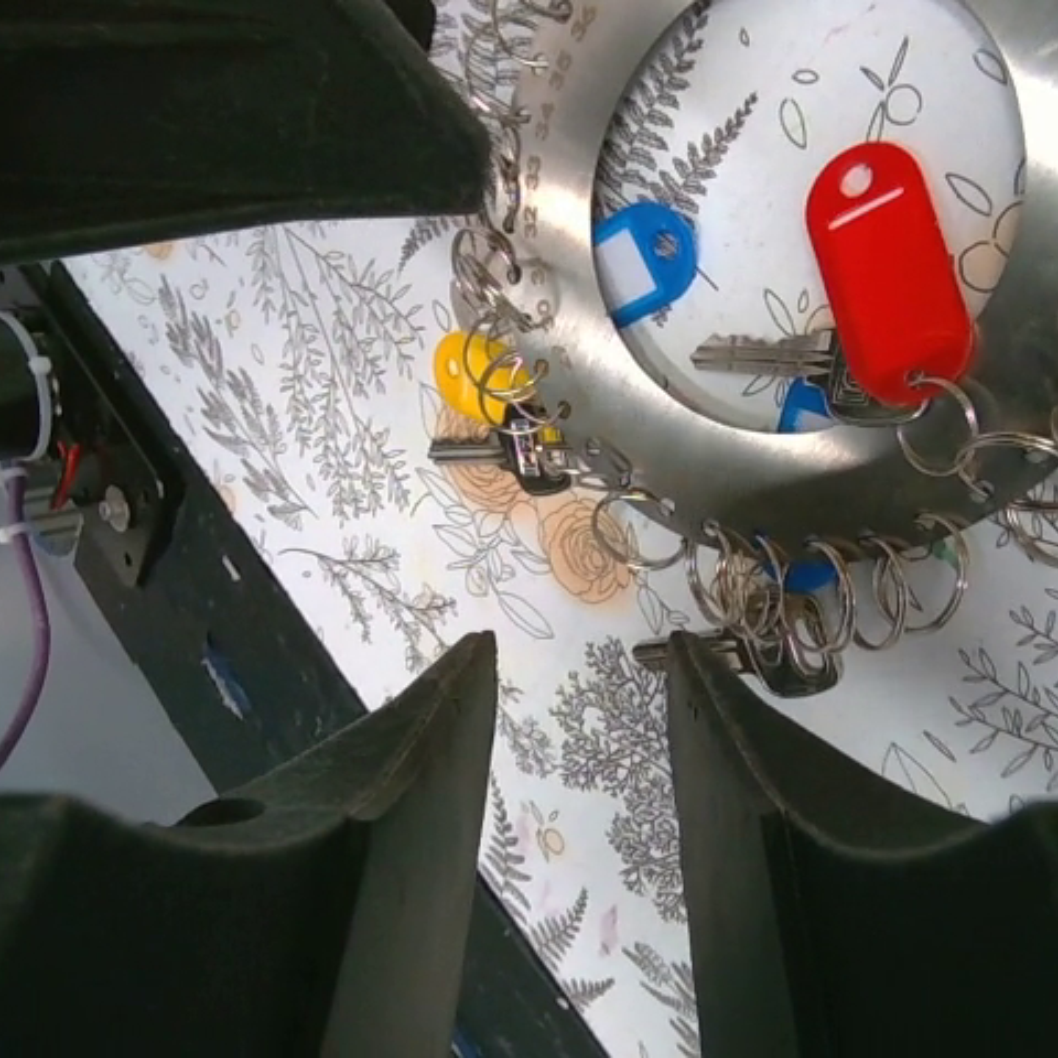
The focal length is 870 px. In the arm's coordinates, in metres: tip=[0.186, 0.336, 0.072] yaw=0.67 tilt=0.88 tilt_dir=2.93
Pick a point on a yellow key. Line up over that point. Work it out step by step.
Yellow key: pixel (457, 373)
Going straight down, the gripper lands at: (740, 576)
Error right in the picture ≈ -0.085 m
Error up in the picture ≈ 0.043 m
Picture right, in the arm's axes = (cos(yaw), sin(yaw)) = (cos(0.67), sin(0.67)) = (0.784, 0.621)
Picture up, in the arm's axes = (-sin(yaw), cos(yaw)) = (-0.621, 0.784)
Move = error right × picture right + error up × picture up = -0.085 × (0.784, 0.621) + 0.043 × (-0.621, 0.784) = (-0.093, -0.019) m
Goal = tip + move = (0.186, 0.336) + (-0.093, -0.019) = (0.093, 0.317) m
Length of the move = √((-0.093)² + (-0.019)²) = 0.095 m
Already lined up (within 0.02 m)? 0.095 ≥ 0.02, so no
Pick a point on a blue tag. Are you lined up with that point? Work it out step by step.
Blue tag: pixel (662, 236)
Going straight down, the gripper lands at: (740, 576)
Error right in the picture ≈ -0.021 m
Error up in the picture ≈ 0.074 m
Picture right, in the arm's axes = (cos(yaw), sin(yaw)) = (cos(0.67), sin(0.67)) = (0.784, 0.621)
Picture up, in the arm's axes = (-sin(yaw), cos(yaw)) = (-0.621, 0.784)
Move = error right × picture right + error up × picture up = -0.021 × (0.784, 0.621) + 0.074 × (-0.621, 0.784) = (-0.062, 0.045) m
Goal = tip + move = (0.186, 0.336) + (-0.062, 0.045) = (0.124, 0.381) m
Length of the move = √((-0.062)² + 0.045²) = 0.077 m
Lined up (within 0.02 m)? 0.077 ≥ 0.02, so no
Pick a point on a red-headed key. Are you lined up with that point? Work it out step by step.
Red-headed key: pixel (873, 221)
Going straight down, the gripper lands at: (740, 576)
Error right in the picture ≈ 0.027 m
Error up in the picture ≈ 0.073 m
Picture right, in the arm's axes = (cos(yaw), sin(yaw)) = (cos(0.67), sin(0.67)) = (0.784, 0.621)
Picture up, in the arm's axes = (-sin(yaw), cos(yaw)) = (-0.621, 0.784)
Move = error right × picture right + error up × picture up = 0.027 × (0.784, 0.621) + 0.073 × (-0.621, 0.784) = (-0.024, 0.074) m
Goal = tip + move = (0.186, 0.336) + (-0.024, 0.074) = (0.162, 0.410) m
Length of the move = √((-0.024)² + 0.074²) = 0.078 m
Lined up (within 0.02 m)? 0.078 ≥ 0.02, so no
